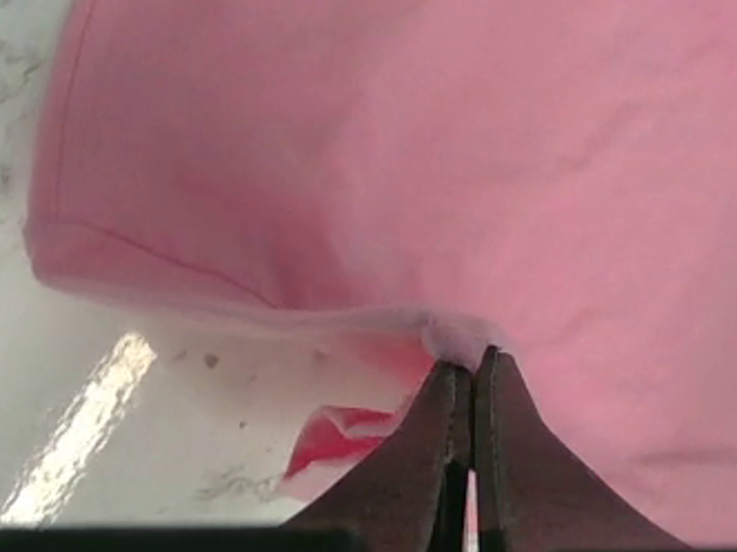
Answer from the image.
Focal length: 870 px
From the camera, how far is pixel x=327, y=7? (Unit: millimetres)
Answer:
Around 305 mm.
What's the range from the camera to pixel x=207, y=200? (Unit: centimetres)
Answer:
Looks like 29.6 cm.
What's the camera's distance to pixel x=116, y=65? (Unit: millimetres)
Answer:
The camera is 279 mm from pixel x=116, y=65.
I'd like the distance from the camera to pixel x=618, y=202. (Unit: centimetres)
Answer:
38.7 cm, roughly.
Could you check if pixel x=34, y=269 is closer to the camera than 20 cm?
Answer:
no
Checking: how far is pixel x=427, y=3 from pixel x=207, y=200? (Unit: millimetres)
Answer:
Roughly 110 mm in a straight line.
